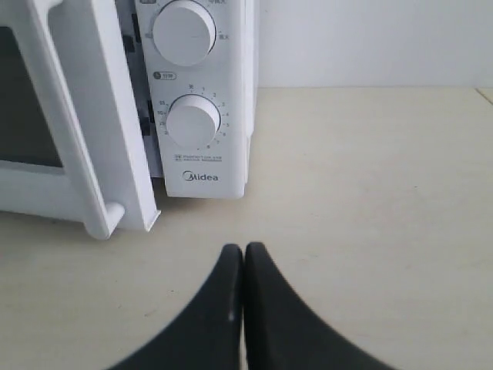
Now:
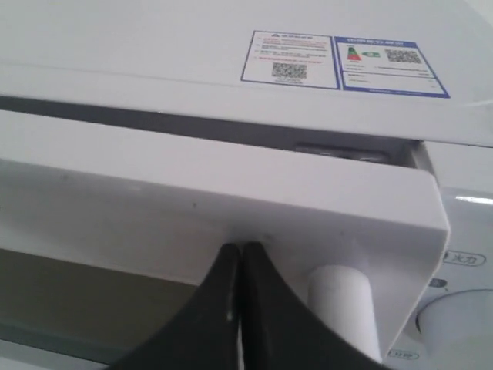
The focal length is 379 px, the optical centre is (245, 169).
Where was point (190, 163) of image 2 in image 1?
out of view
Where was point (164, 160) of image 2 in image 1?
out of view
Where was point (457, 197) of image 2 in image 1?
out of view
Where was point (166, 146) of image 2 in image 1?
out of view
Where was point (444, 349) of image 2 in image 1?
[167, 44]
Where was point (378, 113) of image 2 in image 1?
out of view
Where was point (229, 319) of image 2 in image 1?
on the gripper
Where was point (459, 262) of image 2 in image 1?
out of view
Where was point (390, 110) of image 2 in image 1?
out of view
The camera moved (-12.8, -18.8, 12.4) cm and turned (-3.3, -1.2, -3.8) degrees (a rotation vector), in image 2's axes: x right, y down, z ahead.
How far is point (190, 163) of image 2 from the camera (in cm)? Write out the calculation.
Match in image 1: out of view, so can't triangulate
Estimated depth: about 12.0 cm
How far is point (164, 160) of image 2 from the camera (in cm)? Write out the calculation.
Match in image 1: out of view, so can't triangulate
Estimated depth: about 12.1 cm
